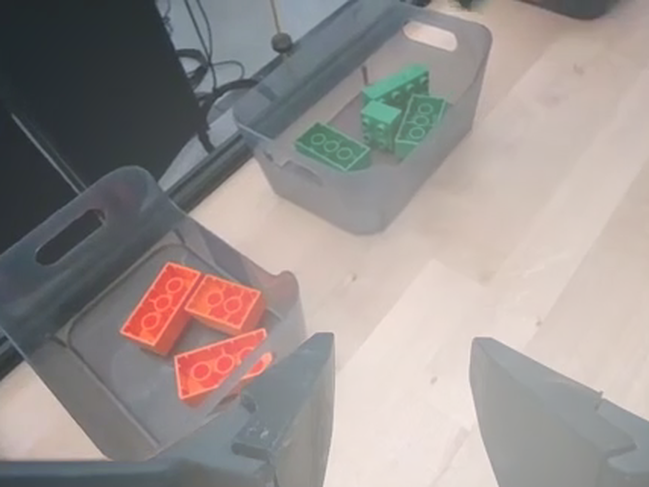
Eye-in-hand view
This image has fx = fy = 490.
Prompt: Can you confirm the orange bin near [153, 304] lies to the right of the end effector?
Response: No.

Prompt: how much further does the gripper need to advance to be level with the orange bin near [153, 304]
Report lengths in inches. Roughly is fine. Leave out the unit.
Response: 9

